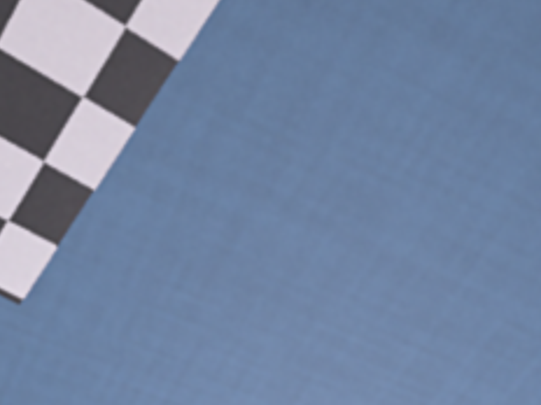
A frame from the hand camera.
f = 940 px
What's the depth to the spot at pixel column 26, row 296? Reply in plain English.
It's about 0.270 m away.
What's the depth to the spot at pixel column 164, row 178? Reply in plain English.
It's about 0.246 m away.
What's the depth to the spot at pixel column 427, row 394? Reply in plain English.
It's about 0.277 m away.
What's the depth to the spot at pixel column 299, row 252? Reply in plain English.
It's about 0.254 m away.
